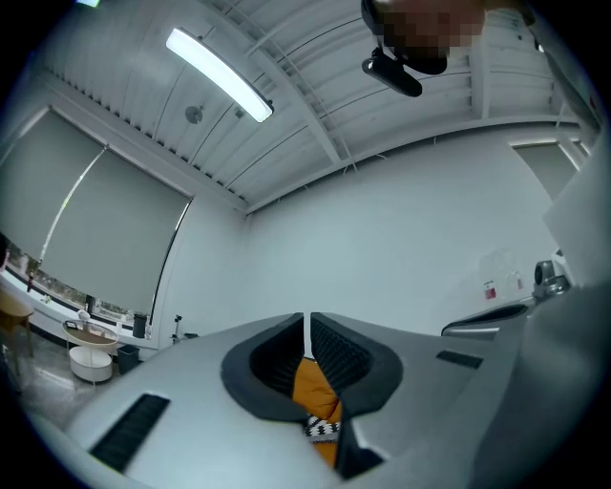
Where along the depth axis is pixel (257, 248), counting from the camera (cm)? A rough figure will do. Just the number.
195
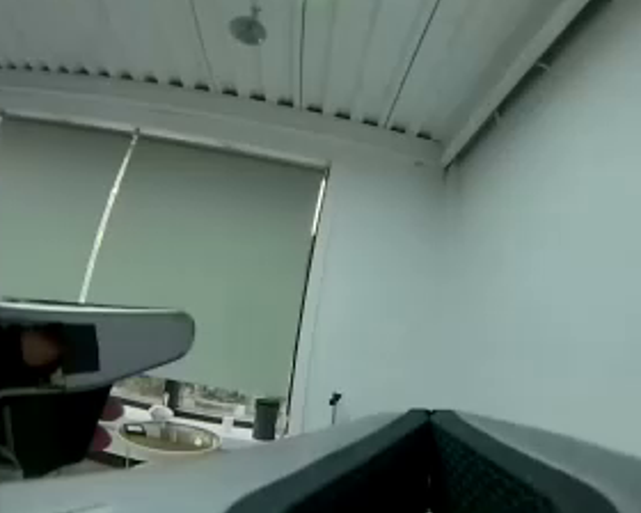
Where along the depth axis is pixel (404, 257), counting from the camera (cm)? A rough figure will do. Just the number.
238
